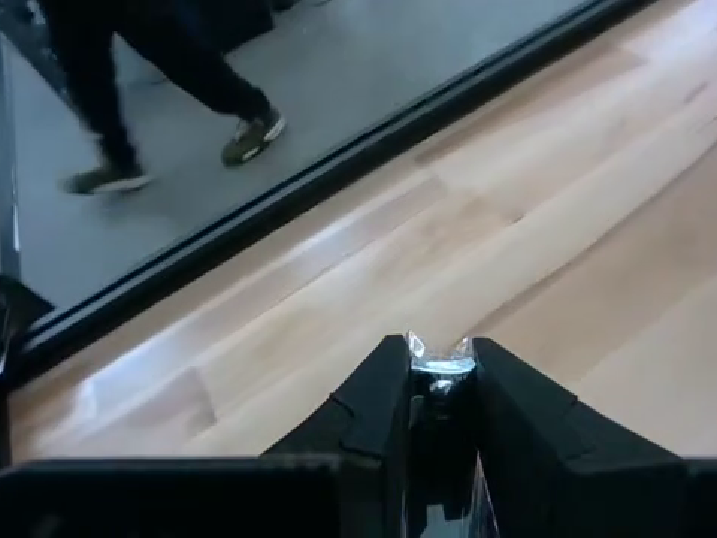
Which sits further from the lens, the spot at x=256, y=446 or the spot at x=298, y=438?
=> spot at x=256, y=446
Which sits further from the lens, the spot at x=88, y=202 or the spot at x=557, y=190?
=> spot at x=88, y=202
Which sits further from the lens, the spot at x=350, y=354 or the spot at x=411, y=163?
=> spot at x=411, y=163
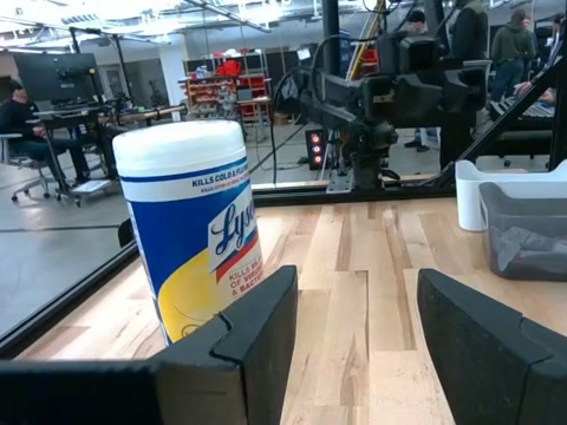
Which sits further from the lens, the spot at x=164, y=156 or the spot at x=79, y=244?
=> spot at x=79, y=244
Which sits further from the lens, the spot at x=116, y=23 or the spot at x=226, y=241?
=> spot at x=116, y=23
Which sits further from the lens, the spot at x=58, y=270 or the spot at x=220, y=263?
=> spot at x=58, y=270
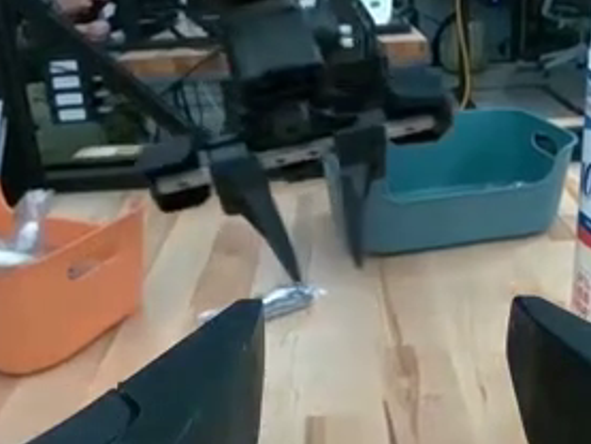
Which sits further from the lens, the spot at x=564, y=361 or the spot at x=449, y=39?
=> spot at x=449, y=39
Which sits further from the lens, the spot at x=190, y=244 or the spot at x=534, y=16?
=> spot at x=534, y=16
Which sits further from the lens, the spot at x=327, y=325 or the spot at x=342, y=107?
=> spot at x=327, y=325
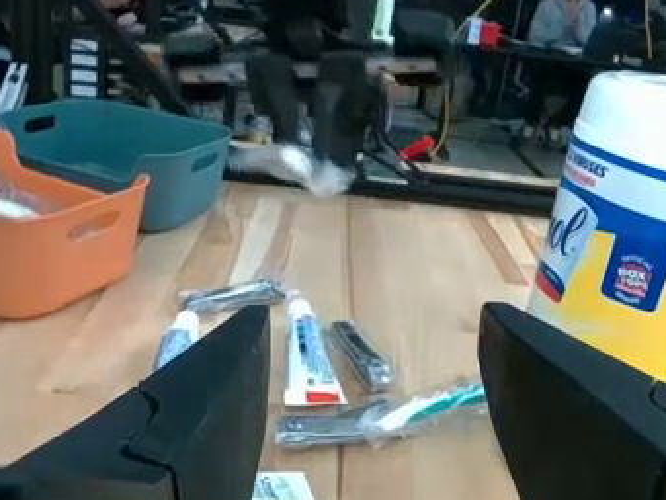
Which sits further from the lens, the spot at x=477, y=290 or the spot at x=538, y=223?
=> spot at x=538, y=223
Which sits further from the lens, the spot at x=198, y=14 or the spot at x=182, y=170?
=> spot at x=198, y=14
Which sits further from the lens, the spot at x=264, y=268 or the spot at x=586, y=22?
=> spot at x=586, y=22
